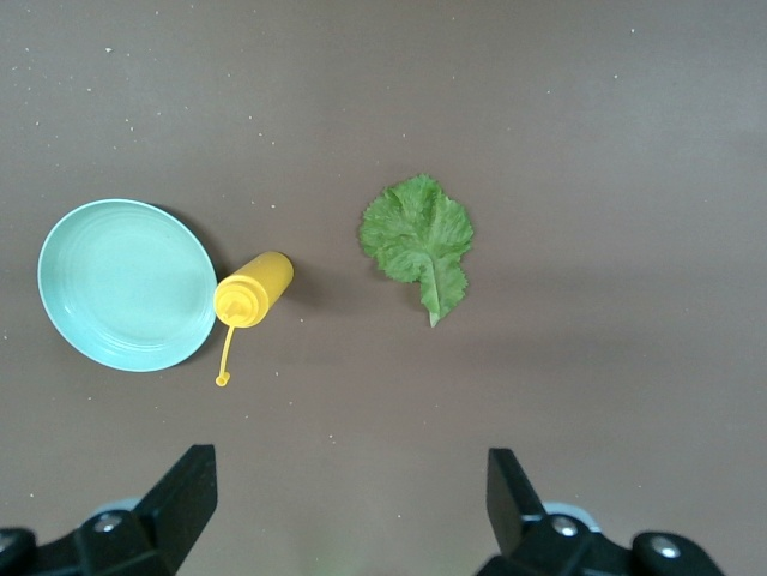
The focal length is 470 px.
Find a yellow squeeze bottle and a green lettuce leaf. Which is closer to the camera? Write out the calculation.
Yellow squeeze bottle: at (246, 294), depth ≈ 38.7 cm
Green lettuce leaf: at (416, 231), depth ≈ 51.9 cm
Depths: 38.7 < 51.9
Closer: yellow squeeze bottle
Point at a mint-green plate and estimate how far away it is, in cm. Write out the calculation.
Pixel: (126, 279)
Endpoints: (127, 199), (127, 370)
Span in the image = 370 − 199 = 171 px
True span ≈ 19.8 cm
Distance = focal length × true span ÷ span in the image = 470 × 19.8 ÷ 171 = 54.4 cm
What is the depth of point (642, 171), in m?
0.513
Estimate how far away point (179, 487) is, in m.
0.123
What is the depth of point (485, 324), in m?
0.557
